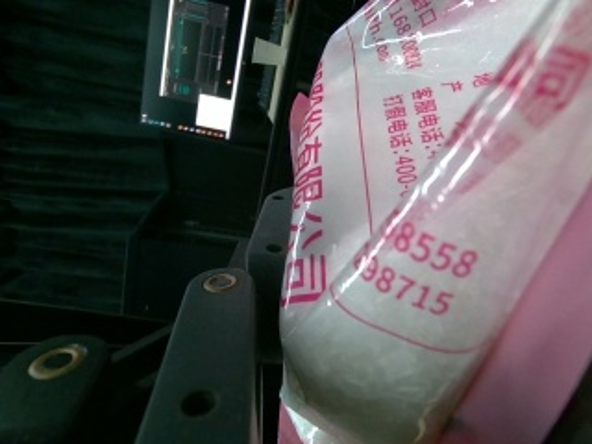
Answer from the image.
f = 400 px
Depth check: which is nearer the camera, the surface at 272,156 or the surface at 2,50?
the surface at 272,156

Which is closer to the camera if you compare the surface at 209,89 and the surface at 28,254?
the surface at 209,89

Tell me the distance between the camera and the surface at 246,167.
1.9 meters

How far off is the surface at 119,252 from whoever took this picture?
2.3 meters

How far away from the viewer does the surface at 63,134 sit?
2.1 meters

